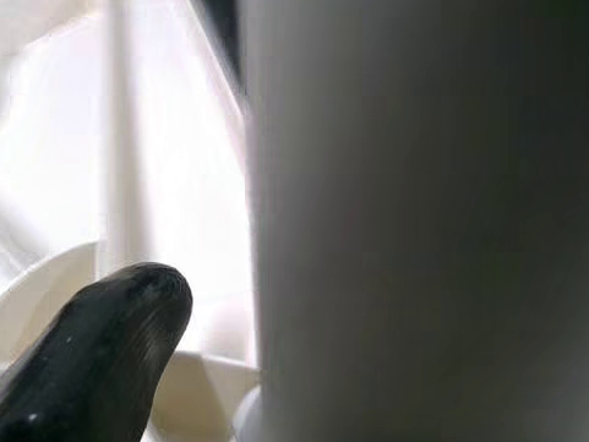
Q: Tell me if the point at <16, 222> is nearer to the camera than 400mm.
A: Yes.
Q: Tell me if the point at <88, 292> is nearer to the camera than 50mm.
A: No.
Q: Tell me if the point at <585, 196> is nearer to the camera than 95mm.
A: Yes.
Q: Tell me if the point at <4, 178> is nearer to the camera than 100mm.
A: No.
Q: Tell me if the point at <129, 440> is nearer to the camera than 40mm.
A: No.
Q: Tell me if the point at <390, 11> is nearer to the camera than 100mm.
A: Yes.
